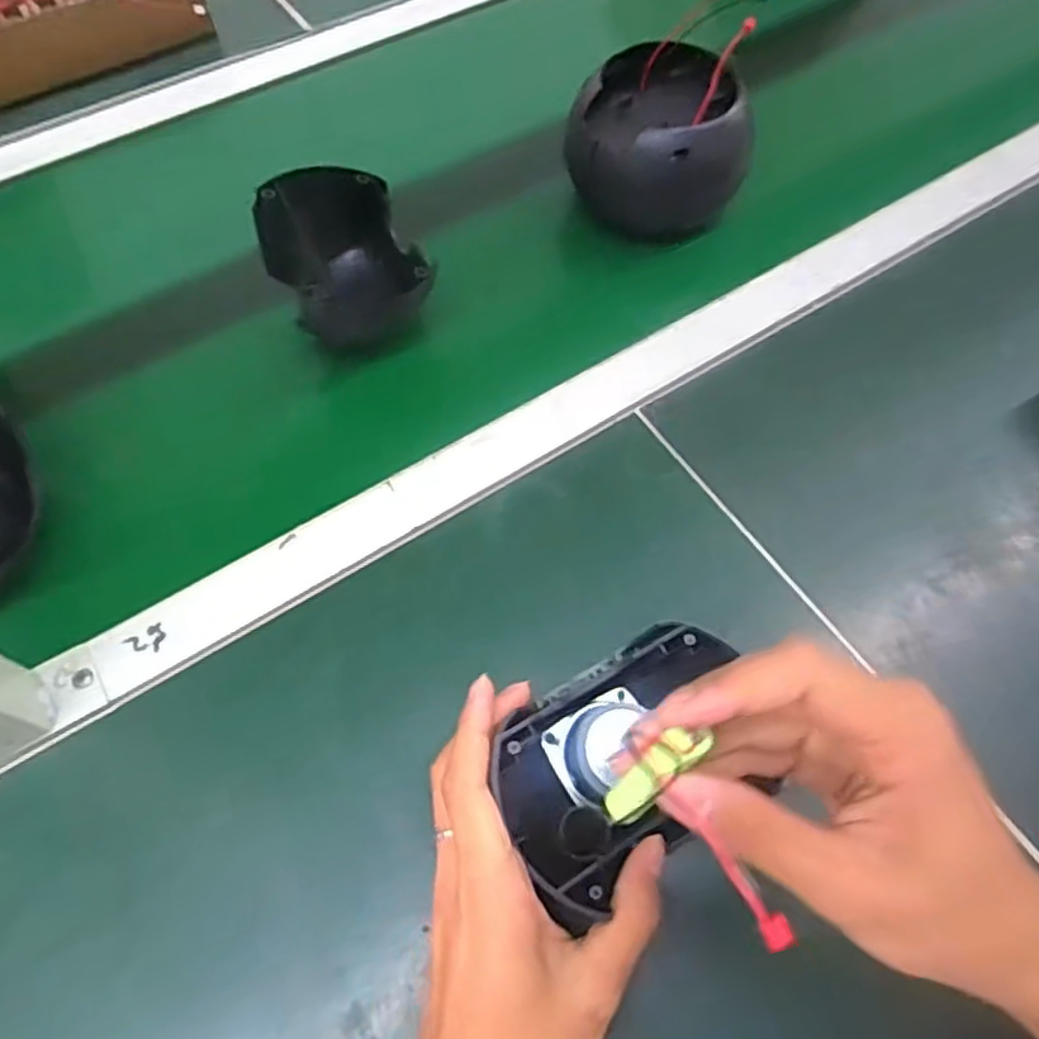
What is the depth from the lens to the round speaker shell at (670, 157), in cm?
55.7
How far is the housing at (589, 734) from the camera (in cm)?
35.1
